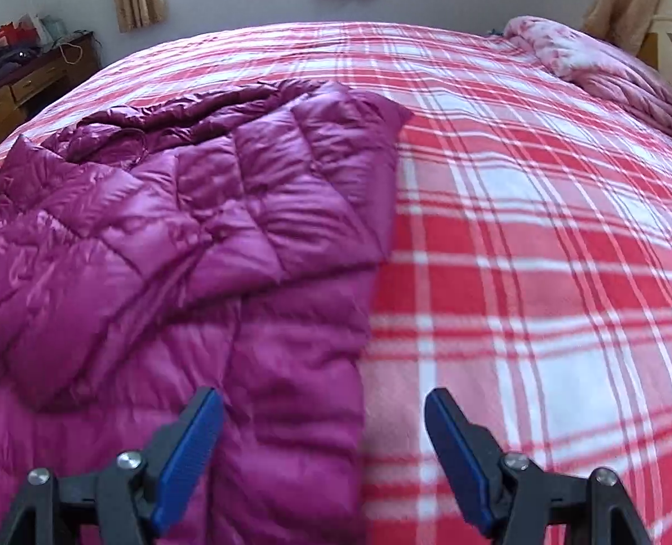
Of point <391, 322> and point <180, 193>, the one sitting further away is point <180, 193>.
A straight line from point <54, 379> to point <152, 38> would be 242.7 centimetres long.
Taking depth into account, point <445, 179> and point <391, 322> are 13.6 centimetres apart.
